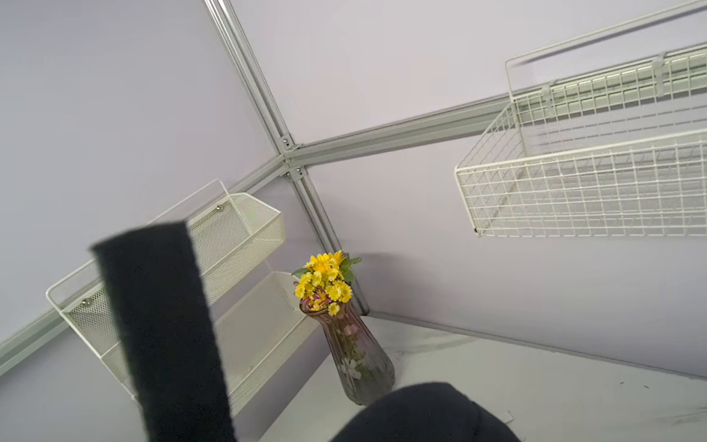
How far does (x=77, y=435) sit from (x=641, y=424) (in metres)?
0.801

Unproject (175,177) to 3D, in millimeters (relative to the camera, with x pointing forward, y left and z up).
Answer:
(712, 314, 69)

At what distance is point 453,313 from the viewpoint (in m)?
0.808

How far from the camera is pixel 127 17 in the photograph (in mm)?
668

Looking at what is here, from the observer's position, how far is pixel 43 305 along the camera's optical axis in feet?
1.878

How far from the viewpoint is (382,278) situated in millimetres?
904

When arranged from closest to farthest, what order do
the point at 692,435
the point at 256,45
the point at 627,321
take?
the point at 692,435
the point at 627,321
the point at 256,45

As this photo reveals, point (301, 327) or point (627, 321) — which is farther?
point (301, 327)

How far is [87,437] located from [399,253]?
2.001ft

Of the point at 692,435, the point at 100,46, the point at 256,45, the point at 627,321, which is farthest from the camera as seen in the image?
the point at 256,45

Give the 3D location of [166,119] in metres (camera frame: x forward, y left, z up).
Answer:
(0.705, 0.323, 0.161)

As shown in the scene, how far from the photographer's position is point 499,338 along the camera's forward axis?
74.1 centimetres

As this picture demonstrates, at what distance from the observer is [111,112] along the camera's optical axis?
64.6cm

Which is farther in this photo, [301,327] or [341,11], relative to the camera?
[301,327]

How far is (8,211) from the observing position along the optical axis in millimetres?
550

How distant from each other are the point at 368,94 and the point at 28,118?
0.494 m

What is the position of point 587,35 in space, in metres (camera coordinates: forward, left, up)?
(0.435, -0.239, 0.175)

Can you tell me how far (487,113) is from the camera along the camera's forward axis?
538mm

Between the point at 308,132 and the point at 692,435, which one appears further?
the point at 308,132

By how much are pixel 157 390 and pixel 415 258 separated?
747 mm

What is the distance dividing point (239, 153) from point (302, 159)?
0.414ft

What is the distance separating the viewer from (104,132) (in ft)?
2.094

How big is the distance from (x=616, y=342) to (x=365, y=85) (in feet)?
1.744
